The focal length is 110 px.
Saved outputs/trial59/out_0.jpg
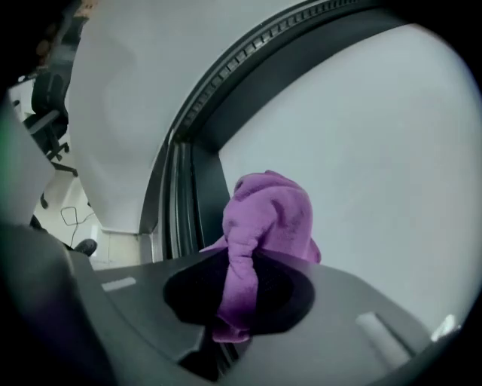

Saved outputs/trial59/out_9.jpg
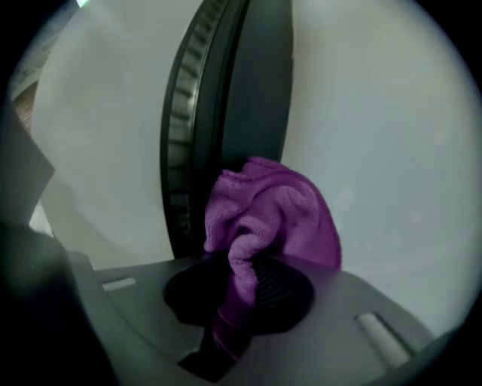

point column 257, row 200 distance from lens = 9.4 centimeters.
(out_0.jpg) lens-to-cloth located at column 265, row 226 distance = 9.4 centimeters.
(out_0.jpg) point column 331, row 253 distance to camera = 7.7 centimeters.
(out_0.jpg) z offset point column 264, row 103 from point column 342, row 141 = 6.9 centimeters.
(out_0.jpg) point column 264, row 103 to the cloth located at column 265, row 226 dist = 18.3 centimeters.
